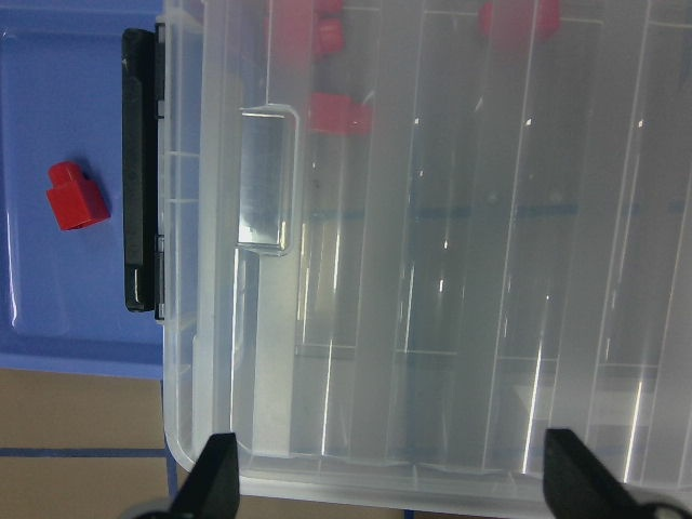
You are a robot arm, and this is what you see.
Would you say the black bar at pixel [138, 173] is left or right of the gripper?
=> To center on the black bar at pixel [138, 173], the arm must translate left.
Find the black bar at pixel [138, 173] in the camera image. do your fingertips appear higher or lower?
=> In the camera image, the fingertips appear lower than the black bar at pixel [138, 173].
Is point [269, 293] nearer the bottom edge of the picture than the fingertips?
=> No.
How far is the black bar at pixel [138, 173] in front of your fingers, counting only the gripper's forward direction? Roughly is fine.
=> The remaining forward travel before the fingers are even with the black bar at pixel [138, 173] is 16 cm.
